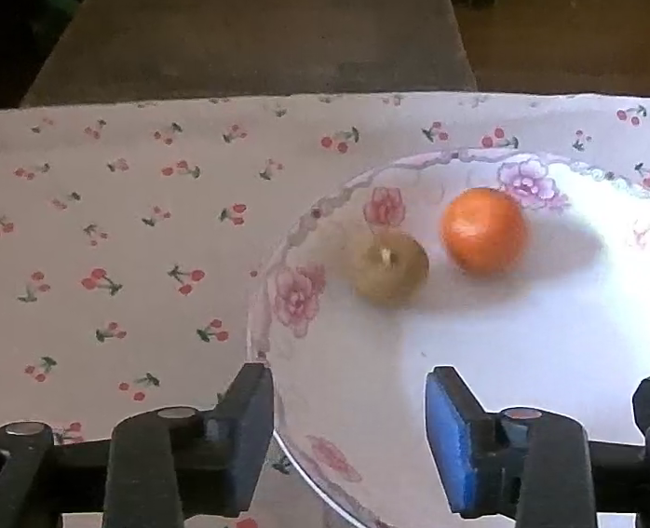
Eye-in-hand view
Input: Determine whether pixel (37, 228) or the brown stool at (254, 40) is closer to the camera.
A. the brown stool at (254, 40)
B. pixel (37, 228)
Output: B
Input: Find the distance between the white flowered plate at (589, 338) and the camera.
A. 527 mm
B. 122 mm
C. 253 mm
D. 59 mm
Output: C
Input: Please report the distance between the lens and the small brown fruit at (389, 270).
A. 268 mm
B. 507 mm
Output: A
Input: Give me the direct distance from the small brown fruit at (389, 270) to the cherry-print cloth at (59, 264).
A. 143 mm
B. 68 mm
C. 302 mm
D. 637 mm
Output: A
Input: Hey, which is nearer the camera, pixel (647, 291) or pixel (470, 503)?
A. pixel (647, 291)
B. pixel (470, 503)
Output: B
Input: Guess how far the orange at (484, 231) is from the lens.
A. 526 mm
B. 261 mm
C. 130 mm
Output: B
